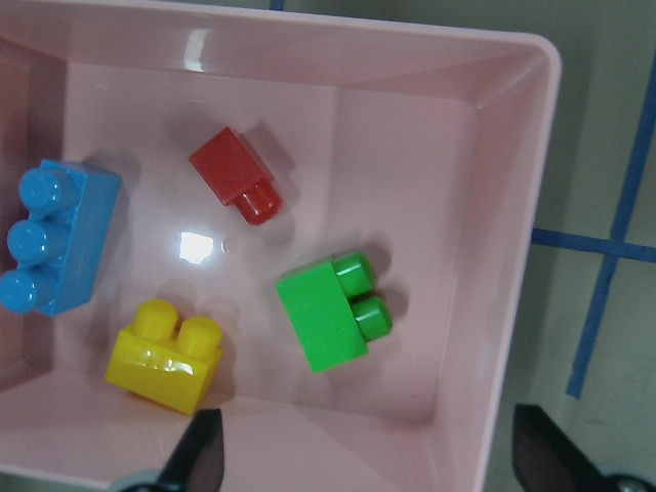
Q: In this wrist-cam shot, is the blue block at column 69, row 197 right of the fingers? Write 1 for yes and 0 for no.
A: 0
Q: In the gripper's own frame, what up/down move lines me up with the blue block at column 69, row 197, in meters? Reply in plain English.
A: The up/down offset of the blue block at column 69, row 197 from the tool axis, in the gripper's own frame, is 0.072 meters up.
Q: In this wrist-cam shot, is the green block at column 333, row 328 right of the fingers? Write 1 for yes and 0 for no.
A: 0
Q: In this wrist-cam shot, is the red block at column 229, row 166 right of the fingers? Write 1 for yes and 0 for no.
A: 0
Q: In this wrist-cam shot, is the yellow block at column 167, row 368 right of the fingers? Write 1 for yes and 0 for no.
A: 0
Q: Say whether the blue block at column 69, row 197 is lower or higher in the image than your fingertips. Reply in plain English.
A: In the image, the blue block at column 69, row 197 appears higher than the fingertips.
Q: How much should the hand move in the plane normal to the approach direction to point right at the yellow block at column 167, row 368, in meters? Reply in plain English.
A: To line the gripper up with the yellow block at column 167, row 368 in its own frame, it should move 0.119 meters to the left and 0.040 meters down.
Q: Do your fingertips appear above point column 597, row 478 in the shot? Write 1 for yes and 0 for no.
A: 1.
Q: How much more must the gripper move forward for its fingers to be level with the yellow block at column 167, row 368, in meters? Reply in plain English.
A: The along-axis distance from the fingertips to the yellow block at column 167, row 368 works out to 0.149 meters.
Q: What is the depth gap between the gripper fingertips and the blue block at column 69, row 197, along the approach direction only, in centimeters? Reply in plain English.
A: The approach depth from the fingertips to the blue block at column 69, row 197 is about 14.6 centimeters.
